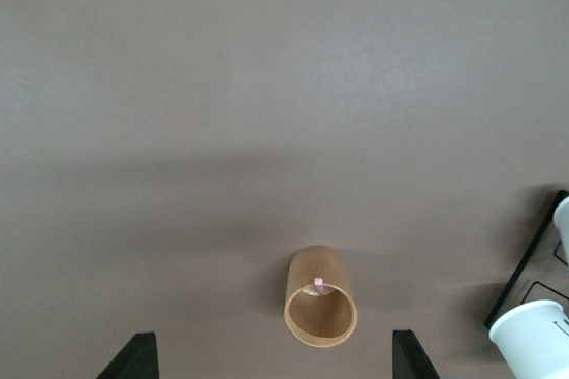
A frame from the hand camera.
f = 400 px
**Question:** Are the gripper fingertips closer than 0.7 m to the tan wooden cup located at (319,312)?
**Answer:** Yes

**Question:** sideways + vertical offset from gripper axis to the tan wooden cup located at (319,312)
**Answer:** Right: 0.035 m / down: 0.137 m

